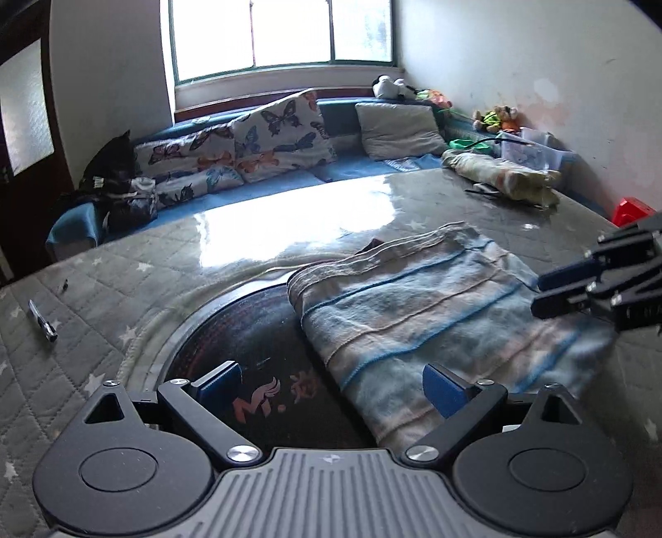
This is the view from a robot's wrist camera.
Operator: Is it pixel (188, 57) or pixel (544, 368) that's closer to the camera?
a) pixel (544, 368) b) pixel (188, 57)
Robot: a
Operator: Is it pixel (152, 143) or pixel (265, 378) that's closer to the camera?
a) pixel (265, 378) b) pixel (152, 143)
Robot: a
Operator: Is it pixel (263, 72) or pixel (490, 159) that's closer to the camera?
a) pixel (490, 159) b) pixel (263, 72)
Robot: a
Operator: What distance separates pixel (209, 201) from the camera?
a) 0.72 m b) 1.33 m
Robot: b
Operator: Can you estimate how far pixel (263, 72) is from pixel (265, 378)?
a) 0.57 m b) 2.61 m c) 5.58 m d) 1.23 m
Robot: b
